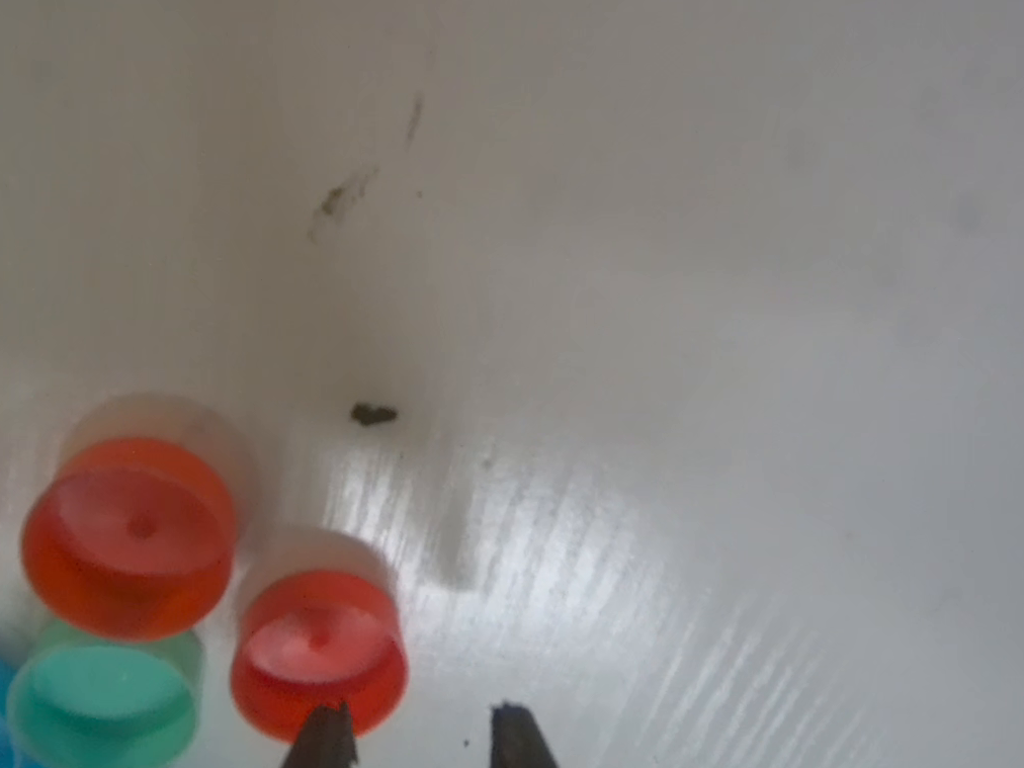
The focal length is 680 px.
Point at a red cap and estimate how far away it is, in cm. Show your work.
Position in the image: (319, 653)
Opposite edges: (235, 661), (402, 646)
Size in the image = sqrt((402 - 235)**2 + (661 - 646)**2) = 168 px
Real size ~ 2.5 cm
Depth = focal length * real size / size in the image = 680 * 2.5 / 168 = 10.1 cm
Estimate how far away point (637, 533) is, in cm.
10.7
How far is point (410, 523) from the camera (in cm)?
10.1
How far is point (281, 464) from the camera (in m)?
0.094
